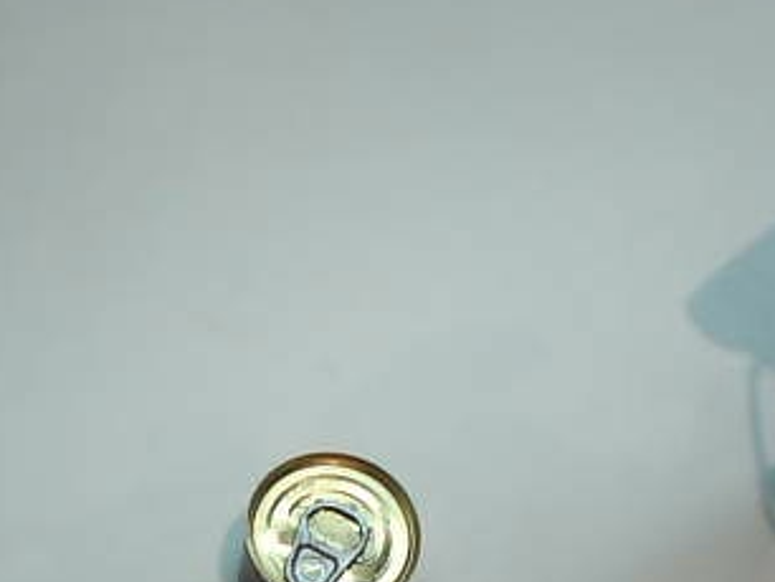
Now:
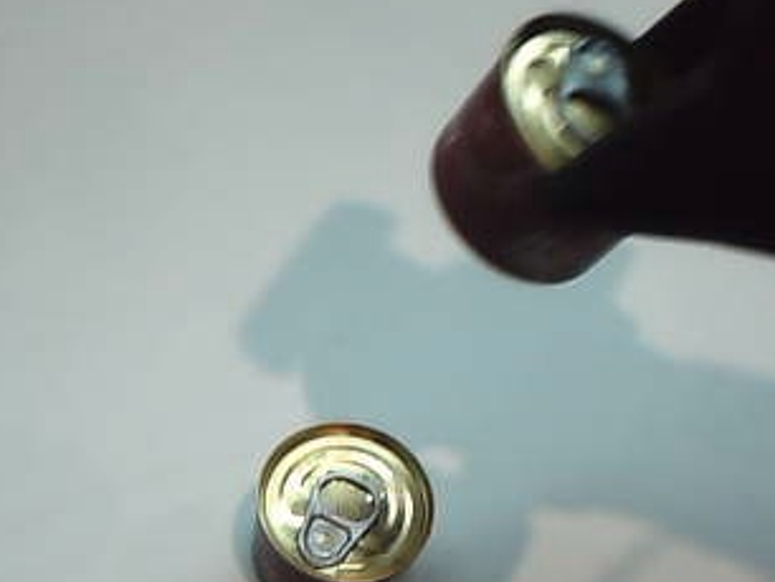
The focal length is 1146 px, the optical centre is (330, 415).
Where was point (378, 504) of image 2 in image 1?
[365, 534]
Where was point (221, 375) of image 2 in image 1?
[212, 400]
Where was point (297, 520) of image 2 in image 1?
[285, 549]
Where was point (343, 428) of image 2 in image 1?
[332, 458]
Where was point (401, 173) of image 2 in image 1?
[393, 200]
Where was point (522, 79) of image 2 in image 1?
moved
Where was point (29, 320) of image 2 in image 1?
[21, 342]
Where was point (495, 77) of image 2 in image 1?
moved
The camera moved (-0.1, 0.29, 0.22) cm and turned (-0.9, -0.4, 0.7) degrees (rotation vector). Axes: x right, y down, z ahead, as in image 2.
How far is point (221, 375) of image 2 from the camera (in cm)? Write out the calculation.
Same point in image 1: (212, 400)
Lens distortion: small
With the camera's turn undone = (212, 400) rotated by (0.9, 0.4, -0.7) degrees = (220, 383)
Disparity in y = 383 - 375 = 8 px, too small to triangulate
Depth ≈ 40.4 cm
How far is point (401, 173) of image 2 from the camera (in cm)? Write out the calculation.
Same point in image 1: (393, 200)
Lens distortion: small
With the camera's turn undone = (393, 200) rotated by (0.9, 0.4, -0.7) degrees = (398, 180)
Disparity in y = 180 - 173 = 7 px, too small to triangulate
Depth ≈ 46.4 cm
